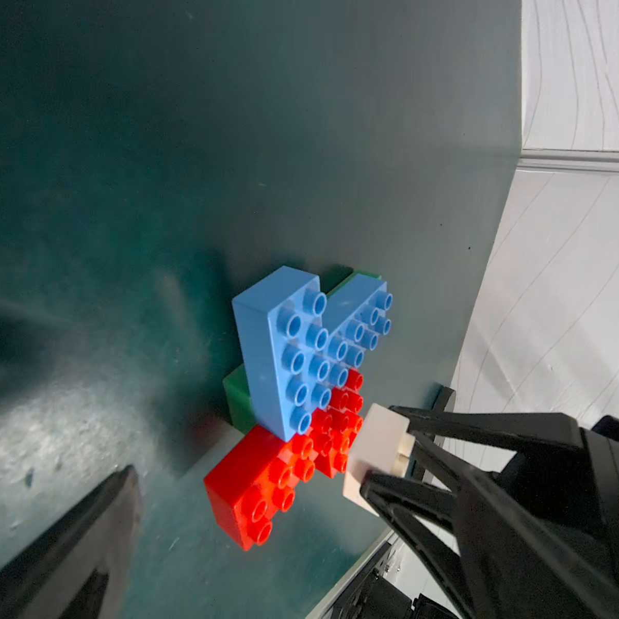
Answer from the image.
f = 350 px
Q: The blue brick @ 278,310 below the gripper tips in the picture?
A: Nope.
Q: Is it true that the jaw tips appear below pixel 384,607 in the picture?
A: Nope.
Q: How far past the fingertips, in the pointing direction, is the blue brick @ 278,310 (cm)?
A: 4.9 centimetres from the fingertips.
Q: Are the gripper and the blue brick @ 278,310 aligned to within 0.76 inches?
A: Nope.
